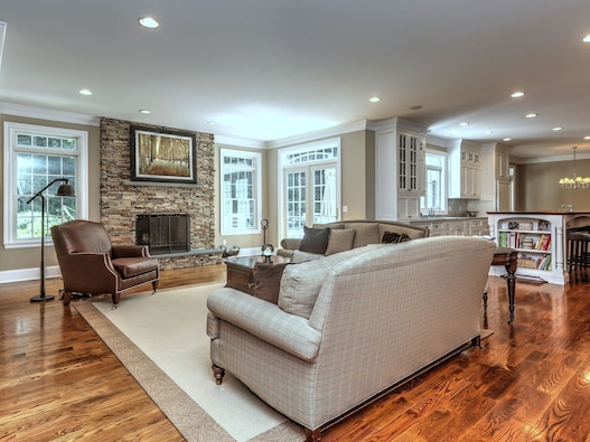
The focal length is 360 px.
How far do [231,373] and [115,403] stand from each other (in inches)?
26.1

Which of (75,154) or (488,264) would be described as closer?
(488,264)

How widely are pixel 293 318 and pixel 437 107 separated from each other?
5.01 meters

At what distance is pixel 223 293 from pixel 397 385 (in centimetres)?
113

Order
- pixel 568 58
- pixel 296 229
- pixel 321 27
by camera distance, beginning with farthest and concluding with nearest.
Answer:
1. pixel 296 229
2. pixel 568 58
3. pixel 321 27

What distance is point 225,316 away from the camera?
1982mm

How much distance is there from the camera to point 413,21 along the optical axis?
3007 millimetres

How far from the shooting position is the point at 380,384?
1925 millimetres

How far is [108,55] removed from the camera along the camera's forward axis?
3.45 m

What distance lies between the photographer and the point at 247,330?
72.7 inches

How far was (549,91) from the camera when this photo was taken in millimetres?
4931

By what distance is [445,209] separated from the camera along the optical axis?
8.43m

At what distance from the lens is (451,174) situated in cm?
843

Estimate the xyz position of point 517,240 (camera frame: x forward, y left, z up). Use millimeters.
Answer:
(5968, -3514, -304)

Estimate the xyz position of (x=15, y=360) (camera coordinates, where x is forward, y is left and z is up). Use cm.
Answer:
(247, 202, -101)

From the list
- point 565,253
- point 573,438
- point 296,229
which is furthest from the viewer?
point 296,229

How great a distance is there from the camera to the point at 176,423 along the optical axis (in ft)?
5.86

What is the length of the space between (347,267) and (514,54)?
3.41m

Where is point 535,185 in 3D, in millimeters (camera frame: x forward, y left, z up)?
(11208, -7101, 1058)

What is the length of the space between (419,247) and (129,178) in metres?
5.56

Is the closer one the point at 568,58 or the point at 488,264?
the point at 488,264

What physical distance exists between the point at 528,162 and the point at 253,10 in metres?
11.3

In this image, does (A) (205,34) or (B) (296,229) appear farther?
(B) (296,229)
